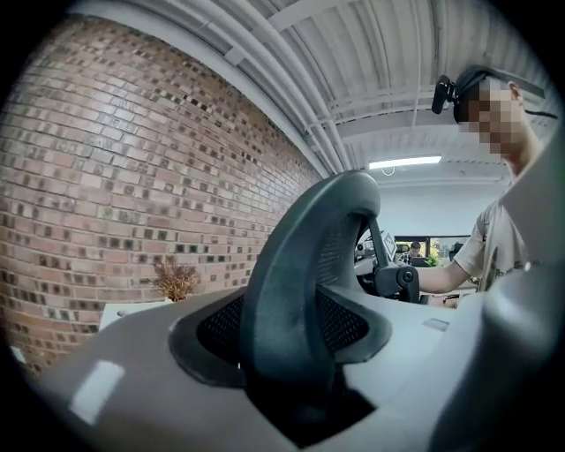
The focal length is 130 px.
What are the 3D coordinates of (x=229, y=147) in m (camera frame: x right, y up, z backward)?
(-0.385, 0.566, -0.850)

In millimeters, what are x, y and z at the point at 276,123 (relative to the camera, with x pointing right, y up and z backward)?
(-71, 1152, -1279)

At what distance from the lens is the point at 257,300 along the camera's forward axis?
69 mm

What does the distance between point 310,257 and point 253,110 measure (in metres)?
1.47

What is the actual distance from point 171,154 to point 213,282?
0.80 m

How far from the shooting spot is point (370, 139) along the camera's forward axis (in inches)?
76.14

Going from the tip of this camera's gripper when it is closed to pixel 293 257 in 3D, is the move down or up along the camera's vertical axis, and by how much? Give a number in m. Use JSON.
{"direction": "up", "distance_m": 0.035}

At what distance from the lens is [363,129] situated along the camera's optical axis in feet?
5.15

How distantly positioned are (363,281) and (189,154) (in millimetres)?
973

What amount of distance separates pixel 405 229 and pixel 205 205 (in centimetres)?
387.1

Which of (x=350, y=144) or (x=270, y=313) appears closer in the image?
(x=270, y=313)

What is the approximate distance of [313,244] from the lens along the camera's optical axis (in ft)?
0.26

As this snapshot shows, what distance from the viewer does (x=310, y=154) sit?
6.567ft

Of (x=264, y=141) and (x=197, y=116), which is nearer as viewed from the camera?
(x=197, y=116)

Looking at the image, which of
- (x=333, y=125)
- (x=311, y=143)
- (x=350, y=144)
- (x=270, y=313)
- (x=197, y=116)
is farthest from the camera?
(x=350, y=144)

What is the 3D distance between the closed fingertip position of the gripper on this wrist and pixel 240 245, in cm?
89.7

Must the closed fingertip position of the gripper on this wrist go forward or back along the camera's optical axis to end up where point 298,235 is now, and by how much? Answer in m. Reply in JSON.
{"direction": "back", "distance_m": 0.035}

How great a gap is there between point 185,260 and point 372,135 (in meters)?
2.64

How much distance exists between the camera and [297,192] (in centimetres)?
165.1

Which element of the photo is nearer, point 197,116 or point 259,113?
point 197,116

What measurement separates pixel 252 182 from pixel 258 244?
1.674 ft

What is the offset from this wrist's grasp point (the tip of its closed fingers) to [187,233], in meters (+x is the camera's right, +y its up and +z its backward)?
(-0.535, 0.010, -0.533)

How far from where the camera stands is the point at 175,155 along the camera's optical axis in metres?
0.56

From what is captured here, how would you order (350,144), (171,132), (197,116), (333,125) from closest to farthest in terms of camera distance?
1. (171,132)
2. (197,116)
3. (333,125)
4. (350,144)

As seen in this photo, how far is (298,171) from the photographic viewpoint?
5.556ft

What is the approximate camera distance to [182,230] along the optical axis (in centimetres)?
61.9

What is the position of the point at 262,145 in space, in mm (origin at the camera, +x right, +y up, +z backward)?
(-191, 754, -1129)
